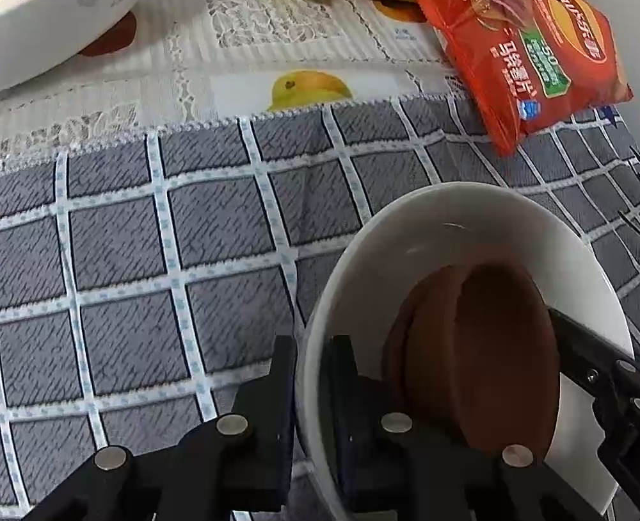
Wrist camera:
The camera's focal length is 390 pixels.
From this vantage point, how far off is the spot at <261, 433> (m)? Reply in plain English.
Answer:
Its depth is about 0.077 m.
Point to the grey checked tablecloth.
Answer:
<112, 288>
Find an orange-red crisp packet. Give the pixel, then the depth in m.
Answer:
<528, 56>, 0.171 m
